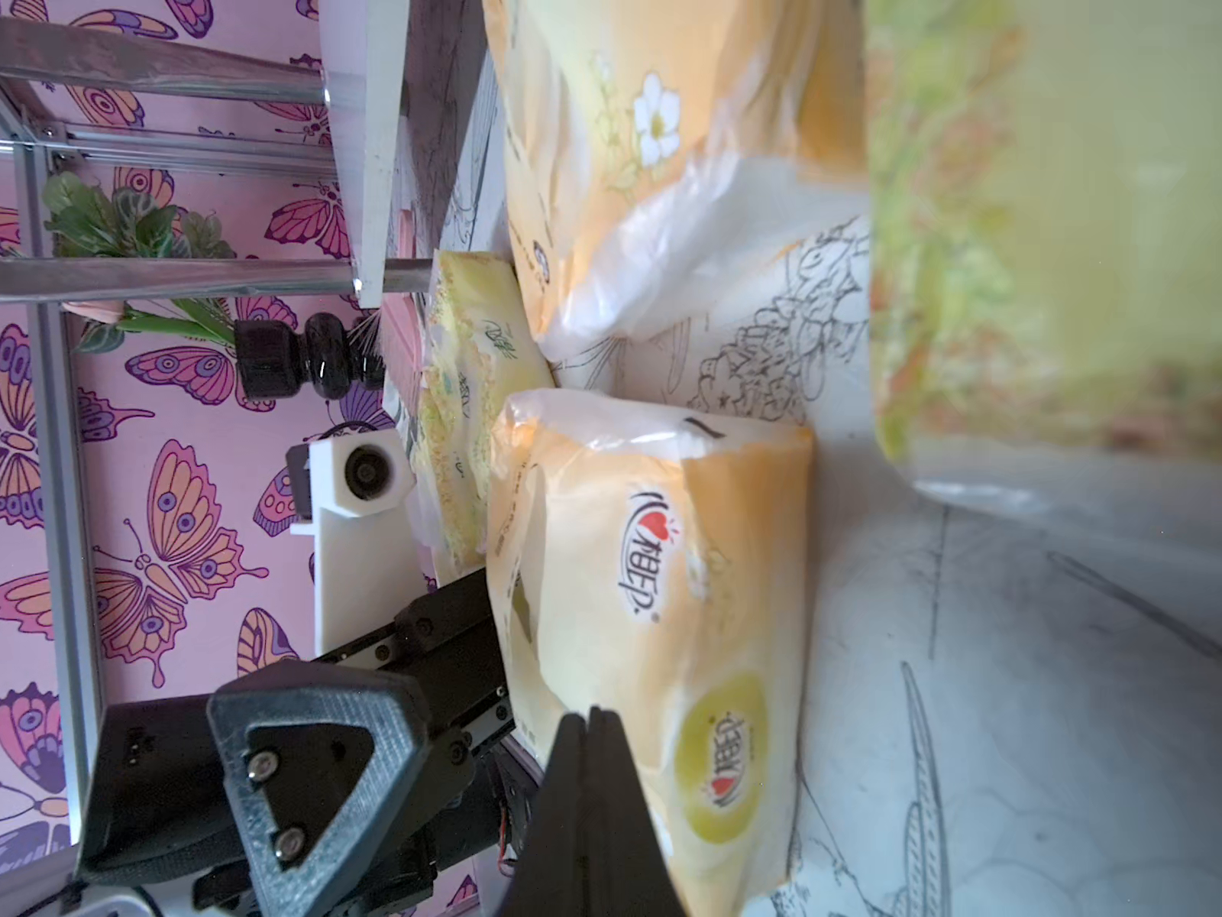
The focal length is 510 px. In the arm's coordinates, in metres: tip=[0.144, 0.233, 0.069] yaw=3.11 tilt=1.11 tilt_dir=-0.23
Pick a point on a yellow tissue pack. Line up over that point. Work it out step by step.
Yellow tissue pack: pixel (648, 504)
Going straight down, the gripper lands at: (690, 702)
Offset right in the image: about -0.015 m
Offset up in the image: about 0.036 m
Image right, in the arm's axes = (cos(yaw), sin(yaw)) = (cos(3.11), sin(3.11)) = (-1.000, 0.032)
Image up, in the arm's axes = (-sin(yaw), cos(yaw)) = (-0.032, -1.000)
Move = offset right * image right + offset up * image up = -0.015 * (-1.000, 0.032) + 0.036 * (-0.032, -1.000) = (0.014, -0.036) m
Target = tip + move = (0.144, 0.233) + (0.014, -0.036) = (0.158, 0.197) m
Length of the move = sqrt(0.014^2 + (-0.036)^2) = 0.039 m
Lined up before moving (within 0.02 m)? 0.039 >= 0.02, so no
